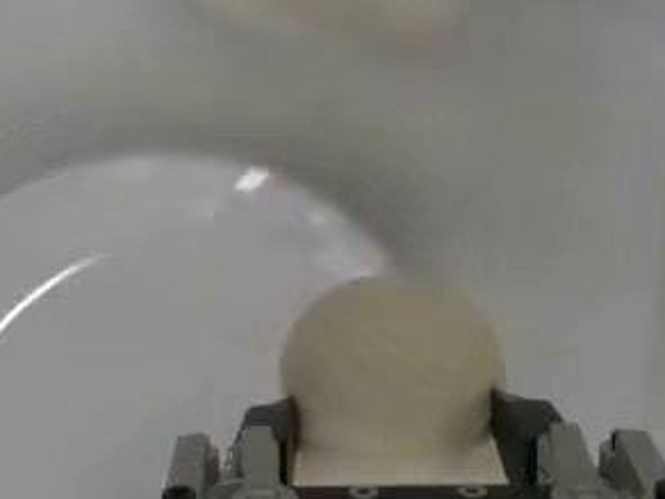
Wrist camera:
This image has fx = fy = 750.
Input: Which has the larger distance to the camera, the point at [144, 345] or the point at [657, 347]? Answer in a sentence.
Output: Of the point at [144, 345] and the point at [657, 347], the one sitting further away is the point at [657, 347].
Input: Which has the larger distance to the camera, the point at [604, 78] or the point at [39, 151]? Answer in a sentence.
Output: Of the point at [604, 78] and the point at [39, 151], the one sitting further away is the point at [604, 78].
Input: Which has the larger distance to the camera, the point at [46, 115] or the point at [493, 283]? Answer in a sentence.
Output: Of the point at [46, 115] and the point at [493, 283], the one sitting further away is the point at [493, 283].
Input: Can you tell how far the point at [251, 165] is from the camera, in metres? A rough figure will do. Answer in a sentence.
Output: The depth at the point at [251, 165] is 0.41 m.
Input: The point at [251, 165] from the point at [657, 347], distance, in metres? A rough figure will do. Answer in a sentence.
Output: The real-world distance between the point at [251, 165] and the point at [657, 347] is approximately 0.32 m.
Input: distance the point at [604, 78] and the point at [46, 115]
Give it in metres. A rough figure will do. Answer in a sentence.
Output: The point at [604, 78] and the point at [46, 115] sit about 0.36 m from each other.
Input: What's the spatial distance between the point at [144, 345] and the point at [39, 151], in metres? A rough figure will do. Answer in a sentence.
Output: Going straight from the point at [144, 345] to the point at [39, 151] covers 0.12 m.
